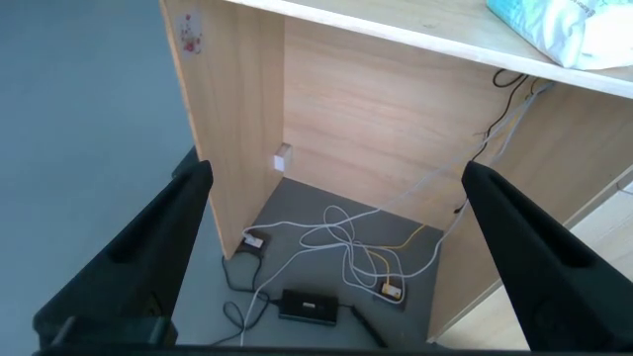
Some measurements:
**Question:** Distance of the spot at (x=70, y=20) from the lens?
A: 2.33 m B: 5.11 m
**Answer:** A: 2.33 m

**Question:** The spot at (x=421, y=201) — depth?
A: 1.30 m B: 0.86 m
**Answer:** A: 1.30 m

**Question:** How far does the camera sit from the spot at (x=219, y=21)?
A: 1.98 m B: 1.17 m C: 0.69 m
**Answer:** C: 0.69 m

